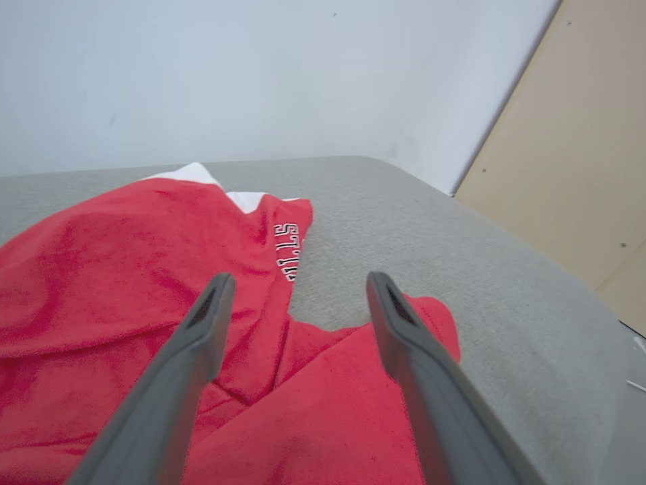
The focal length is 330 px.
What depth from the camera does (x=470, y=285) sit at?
372mm

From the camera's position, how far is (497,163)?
124.0 cm

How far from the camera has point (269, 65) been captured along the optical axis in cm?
56.1

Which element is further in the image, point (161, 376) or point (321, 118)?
point (321, 118)

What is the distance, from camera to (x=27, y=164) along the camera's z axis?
395 mm

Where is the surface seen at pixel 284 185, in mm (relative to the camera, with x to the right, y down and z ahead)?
(-55, -78, 452)

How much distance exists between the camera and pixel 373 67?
2.401ft

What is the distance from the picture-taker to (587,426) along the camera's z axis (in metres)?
0.266

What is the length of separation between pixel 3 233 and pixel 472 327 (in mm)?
392

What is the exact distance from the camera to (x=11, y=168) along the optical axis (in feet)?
1.263

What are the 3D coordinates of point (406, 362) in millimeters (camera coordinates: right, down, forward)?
(18, 27, 78)

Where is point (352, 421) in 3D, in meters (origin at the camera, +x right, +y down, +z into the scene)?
(0.013, 0.085, 0.162)

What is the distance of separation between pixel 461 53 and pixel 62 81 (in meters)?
0.937

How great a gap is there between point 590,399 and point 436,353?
0.306 meters

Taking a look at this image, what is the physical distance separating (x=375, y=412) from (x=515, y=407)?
0.145 meters

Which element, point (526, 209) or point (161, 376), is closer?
point (161, 376)

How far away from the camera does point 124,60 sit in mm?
412

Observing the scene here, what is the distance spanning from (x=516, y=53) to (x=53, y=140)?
1298 mm

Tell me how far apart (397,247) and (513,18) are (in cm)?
100.2

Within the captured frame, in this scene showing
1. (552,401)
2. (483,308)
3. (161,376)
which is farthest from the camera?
(483,308)

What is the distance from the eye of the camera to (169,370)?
2.59 inches

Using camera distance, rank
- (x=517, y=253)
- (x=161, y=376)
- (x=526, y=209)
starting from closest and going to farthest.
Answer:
1. (x=161, y=376)
2. (x=517, y=253)
3. (x=526, y=209)
